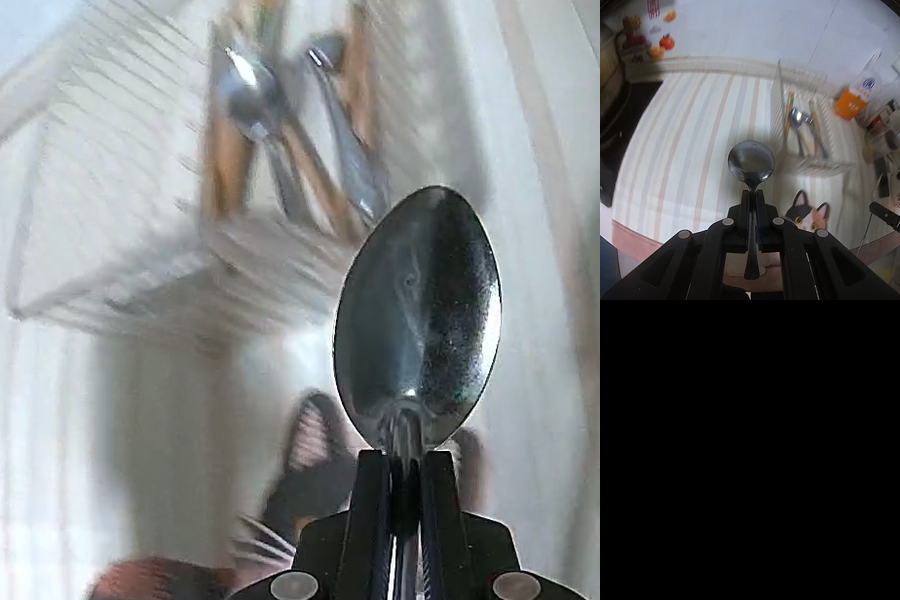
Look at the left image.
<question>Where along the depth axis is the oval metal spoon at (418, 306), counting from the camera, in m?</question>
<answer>Approx. 0.13 m.</answer>
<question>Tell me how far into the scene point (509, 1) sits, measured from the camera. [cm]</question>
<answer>Approx. 27 cm.</answer>
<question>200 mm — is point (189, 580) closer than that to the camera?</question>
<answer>No.</answer>
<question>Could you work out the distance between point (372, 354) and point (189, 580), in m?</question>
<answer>Approx. 0.21 m.</answer>
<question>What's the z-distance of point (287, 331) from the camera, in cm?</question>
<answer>Approx. 28 cm.</answer>
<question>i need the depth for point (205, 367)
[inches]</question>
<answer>Approx. 12 in.</answer>
